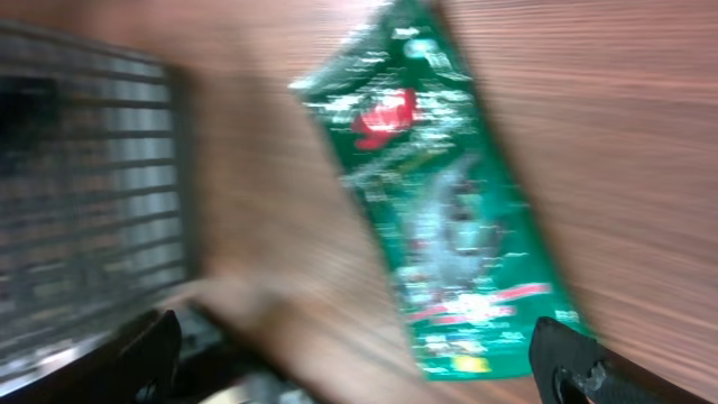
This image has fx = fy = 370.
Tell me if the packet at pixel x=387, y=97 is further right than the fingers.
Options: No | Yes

Yes

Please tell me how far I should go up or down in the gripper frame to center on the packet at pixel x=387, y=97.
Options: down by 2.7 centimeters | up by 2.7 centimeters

up by 2.7 centimeters

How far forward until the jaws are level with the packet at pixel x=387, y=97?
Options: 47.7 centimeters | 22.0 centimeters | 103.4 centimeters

22.0 centimeters

